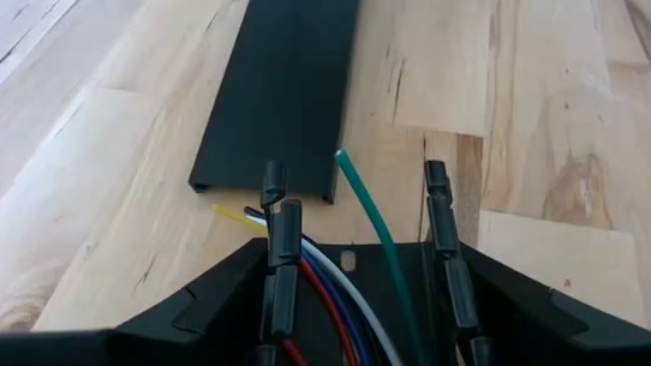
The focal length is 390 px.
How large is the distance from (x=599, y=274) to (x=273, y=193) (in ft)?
0.323

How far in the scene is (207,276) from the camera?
0.079m

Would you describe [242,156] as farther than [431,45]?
No

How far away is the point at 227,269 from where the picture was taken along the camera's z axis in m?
0.084

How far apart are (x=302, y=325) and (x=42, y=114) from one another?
0.147 m

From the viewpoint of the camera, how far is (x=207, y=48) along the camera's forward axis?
0.177 meters

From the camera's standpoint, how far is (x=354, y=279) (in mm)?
108

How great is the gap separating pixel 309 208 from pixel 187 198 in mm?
44

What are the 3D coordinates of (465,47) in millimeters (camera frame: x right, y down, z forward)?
(59, -57, 164)

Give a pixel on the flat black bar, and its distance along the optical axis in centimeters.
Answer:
(285, 82), 15.6 centimeters

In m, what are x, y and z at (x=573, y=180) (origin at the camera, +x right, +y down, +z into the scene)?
(0.082, -0.001, 0.128)

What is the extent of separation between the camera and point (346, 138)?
0.145 metres

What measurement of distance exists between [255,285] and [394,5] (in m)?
0.151

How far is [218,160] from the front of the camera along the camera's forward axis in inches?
5.48

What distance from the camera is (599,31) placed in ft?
0.534

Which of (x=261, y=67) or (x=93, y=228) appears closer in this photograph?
(x=93, y=228)

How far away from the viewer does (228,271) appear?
0.082 m

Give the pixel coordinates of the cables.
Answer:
(329,304)

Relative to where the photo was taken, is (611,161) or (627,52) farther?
(627,52)
